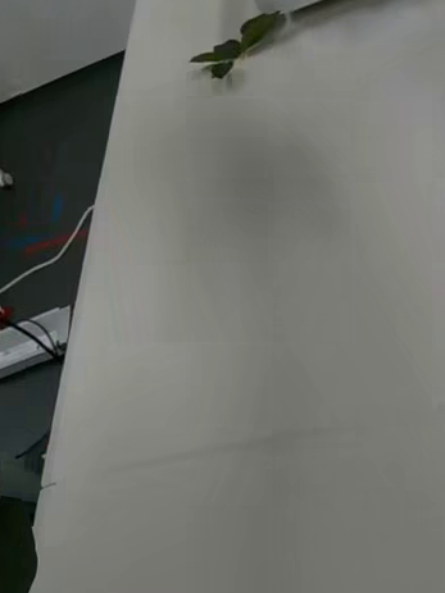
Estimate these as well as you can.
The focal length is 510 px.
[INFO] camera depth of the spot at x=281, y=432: 32.7 cm
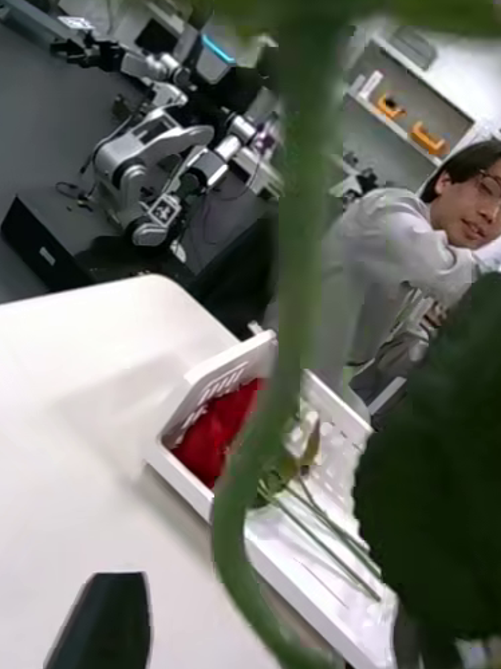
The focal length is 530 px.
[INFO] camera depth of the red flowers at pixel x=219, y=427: 59.3 cm
